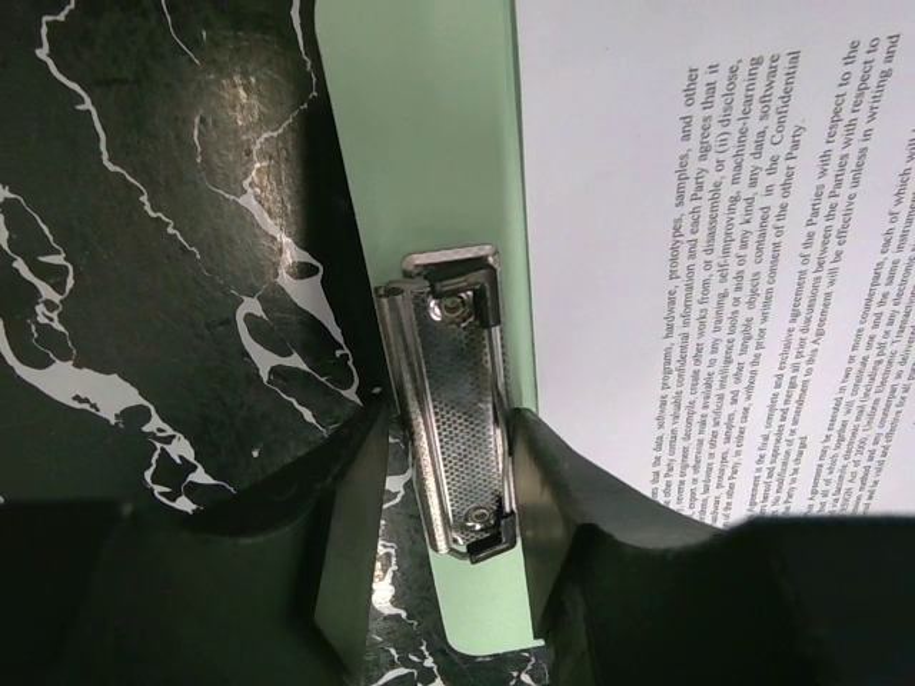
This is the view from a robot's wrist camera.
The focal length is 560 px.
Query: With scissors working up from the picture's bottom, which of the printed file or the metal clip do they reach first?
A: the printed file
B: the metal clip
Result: B
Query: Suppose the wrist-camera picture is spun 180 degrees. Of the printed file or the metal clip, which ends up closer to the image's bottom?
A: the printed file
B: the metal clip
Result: A
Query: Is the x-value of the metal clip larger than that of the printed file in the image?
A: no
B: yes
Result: A
